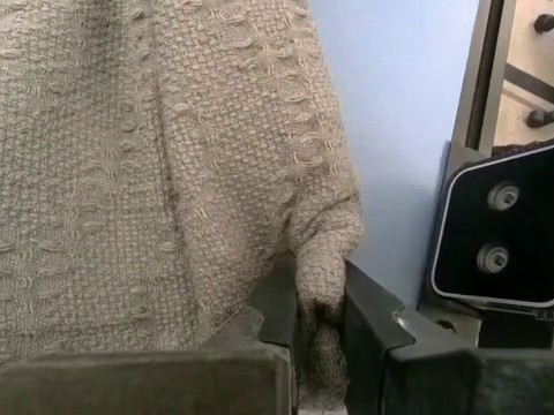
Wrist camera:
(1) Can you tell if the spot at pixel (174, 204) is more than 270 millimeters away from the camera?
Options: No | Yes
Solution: No
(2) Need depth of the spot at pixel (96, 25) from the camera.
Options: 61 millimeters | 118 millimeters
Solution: 118 millimeters
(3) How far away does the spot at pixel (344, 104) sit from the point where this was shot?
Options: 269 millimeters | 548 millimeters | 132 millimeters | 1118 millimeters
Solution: 132 millimeters
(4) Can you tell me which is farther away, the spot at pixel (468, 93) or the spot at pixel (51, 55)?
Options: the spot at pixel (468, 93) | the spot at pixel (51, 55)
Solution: the spot at pixel (468, 93)
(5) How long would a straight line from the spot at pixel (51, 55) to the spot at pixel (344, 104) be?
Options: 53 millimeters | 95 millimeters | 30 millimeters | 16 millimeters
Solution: 95 millimeters
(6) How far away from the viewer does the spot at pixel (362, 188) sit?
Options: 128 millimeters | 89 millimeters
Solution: 128 millimeters
